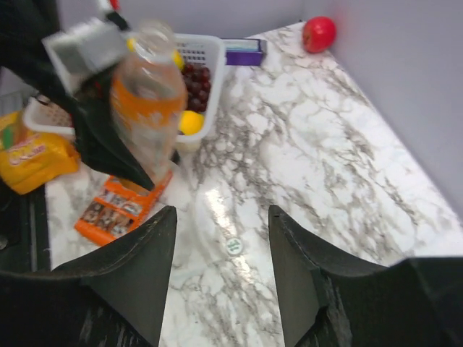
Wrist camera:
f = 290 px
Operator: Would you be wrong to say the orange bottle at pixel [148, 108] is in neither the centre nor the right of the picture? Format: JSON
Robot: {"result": "no"}
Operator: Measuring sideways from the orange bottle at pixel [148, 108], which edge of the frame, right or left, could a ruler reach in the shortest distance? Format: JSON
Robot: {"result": "left"}
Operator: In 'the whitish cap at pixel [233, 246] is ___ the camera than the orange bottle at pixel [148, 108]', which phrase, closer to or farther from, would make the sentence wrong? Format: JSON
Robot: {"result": "closer to"}
